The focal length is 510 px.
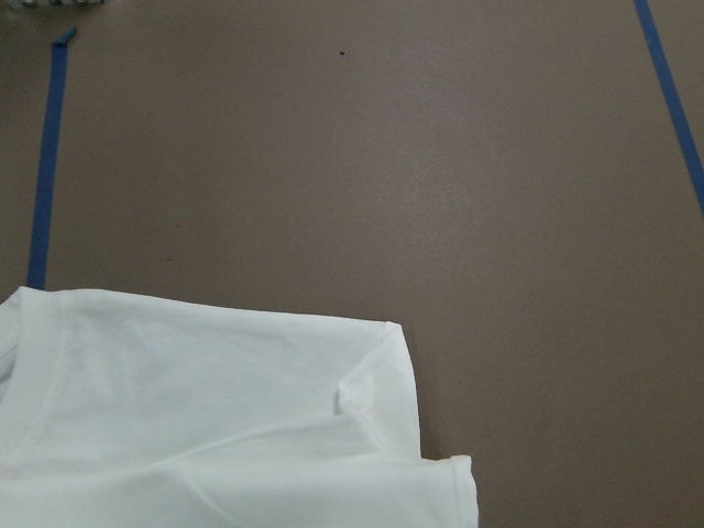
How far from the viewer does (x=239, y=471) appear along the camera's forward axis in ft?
0.826

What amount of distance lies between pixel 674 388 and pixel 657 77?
206 millimetres

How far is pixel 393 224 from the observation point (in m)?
0.303

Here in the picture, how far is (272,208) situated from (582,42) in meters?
0.242

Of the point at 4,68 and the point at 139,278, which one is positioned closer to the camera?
the point at 139,278

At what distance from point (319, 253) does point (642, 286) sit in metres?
0.188

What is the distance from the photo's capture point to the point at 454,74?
1.110 feet

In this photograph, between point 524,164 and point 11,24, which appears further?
point 11,24

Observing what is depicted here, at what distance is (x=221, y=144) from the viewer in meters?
0.318

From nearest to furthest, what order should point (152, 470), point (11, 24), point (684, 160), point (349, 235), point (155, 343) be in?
point (152, 470) → point (155, 343) → point (349, 235) → point (684, 160) → point (11, 24)

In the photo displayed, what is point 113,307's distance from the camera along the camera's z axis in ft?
0.920

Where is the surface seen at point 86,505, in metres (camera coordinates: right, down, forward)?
(-0.130, 0.118, 0.246)

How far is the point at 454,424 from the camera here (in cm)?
26.7

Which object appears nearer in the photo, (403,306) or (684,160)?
(403,306)

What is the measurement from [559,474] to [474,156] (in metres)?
0.187

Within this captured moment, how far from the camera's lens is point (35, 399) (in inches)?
10.34

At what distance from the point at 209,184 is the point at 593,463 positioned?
0.264 metres

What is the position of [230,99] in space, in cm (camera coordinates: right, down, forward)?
(-7.9, -10.5, 32.8)

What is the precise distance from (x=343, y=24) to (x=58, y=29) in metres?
0.193

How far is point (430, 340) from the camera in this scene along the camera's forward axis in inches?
11.06

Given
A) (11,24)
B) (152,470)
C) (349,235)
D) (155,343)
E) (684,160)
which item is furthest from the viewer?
(11,24)

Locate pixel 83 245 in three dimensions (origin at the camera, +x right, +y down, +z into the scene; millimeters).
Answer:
(-156, -10, 294)

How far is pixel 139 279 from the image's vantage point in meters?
0.288
